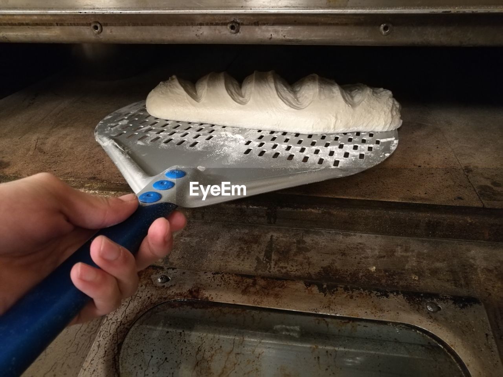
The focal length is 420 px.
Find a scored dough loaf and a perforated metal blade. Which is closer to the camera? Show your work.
Scored dough loaf: at (275, 103), depth ≈ 48.6 cm
Perforated metal blade: at (229, 156), depth ≈ 41.7 cm
Comparison: 41.7 < 48.6
Closer: perforated metal blade
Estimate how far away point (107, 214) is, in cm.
29.0
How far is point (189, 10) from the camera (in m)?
0.40
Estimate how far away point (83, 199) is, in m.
0.30
